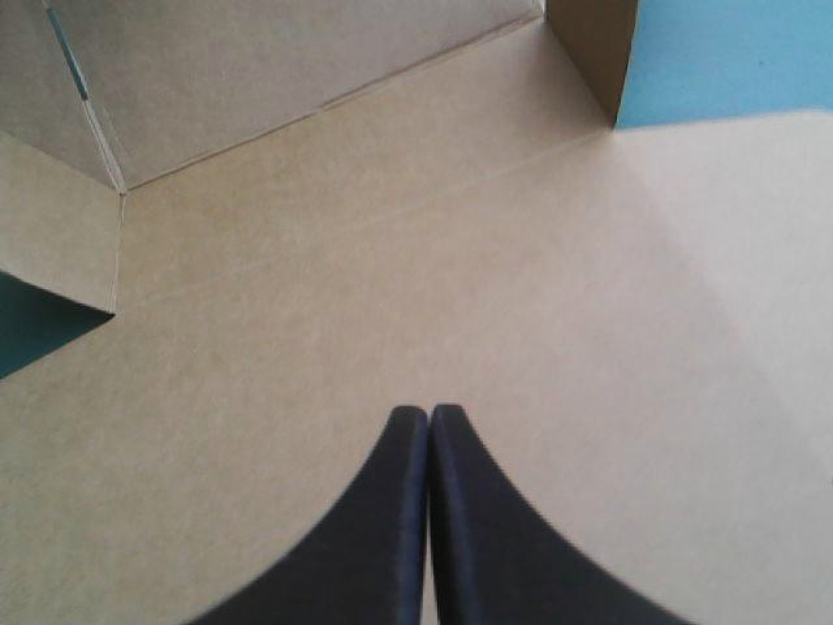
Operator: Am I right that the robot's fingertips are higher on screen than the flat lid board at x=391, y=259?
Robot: no
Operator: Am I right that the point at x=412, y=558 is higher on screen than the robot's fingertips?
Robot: no
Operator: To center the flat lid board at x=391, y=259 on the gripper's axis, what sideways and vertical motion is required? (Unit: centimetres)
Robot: 1.5 cm to the left / 3.7 cm down
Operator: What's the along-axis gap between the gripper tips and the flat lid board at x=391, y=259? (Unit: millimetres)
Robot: 222 mm
